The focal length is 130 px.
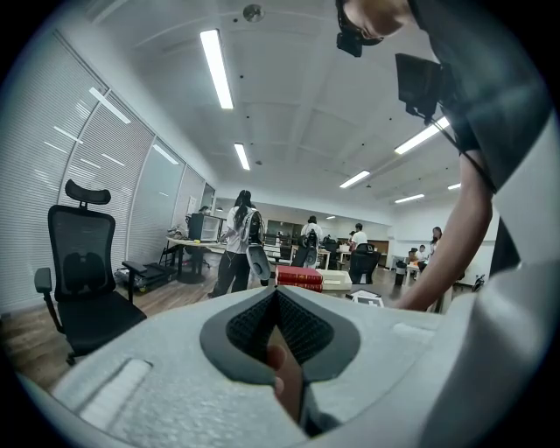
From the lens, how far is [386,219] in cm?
512.6

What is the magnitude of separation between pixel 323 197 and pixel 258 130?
11.442 ft

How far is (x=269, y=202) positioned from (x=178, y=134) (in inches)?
143.80

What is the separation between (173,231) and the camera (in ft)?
6.58

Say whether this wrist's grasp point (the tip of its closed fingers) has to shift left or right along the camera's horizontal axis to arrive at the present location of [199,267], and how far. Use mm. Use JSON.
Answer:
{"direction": "left", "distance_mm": 1590}

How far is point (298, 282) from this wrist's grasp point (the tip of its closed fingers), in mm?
693

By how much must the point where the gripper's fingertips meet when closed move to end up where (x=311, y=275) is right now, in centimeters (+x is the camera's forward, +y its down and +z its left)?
(63.6, 26.6, -19.6)

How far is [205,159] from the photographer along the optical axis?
11.361ft

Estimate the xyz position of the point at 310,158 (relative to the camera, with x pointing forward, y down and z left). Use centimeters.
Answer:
(421.8, -216.7, -114.0)

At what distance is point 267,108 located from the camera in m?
2.46

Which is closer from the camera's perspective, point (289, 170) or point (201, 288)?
point (201, 288)

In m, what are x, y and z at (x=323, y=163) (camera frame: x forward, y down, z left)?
(4.282, -2.063, -1.626)

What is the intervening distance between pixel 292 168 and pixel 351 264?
4340 mm

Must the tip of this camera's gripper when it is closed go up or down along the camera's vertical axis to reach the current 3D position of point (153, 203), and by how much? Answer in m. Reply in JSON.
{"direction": "up", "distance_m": 0.390}

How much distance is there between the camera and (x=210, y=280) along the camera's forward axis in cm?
234.6

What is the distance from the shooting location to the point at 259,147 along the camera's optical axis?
4007 mm

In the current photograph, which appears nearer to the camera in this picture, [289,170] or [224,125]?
[224,125]

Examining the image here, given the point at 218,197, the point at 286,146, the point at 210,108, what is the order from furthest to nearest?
1. the point at 218,197
2. the point at 286,146
3. the point at 210,108

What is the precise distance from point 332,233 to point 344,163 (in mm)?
3053

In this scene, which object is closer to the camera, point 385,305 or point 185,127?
point 385,305

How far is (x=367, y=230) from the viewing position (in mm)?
5527

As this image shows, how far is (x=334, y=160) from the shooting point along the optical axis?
399.7 centimetres

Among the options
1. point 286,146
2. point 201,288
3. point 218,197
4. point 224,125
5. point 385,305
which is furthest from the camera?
point 218,197

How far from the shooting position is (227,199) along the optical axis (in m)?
4.95

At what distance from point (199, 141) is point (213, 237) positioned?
8.710ft

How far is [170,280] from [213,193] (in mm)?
3436

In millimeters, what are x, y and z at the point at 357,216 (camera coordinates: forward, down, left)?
(5209, -231, -3479)
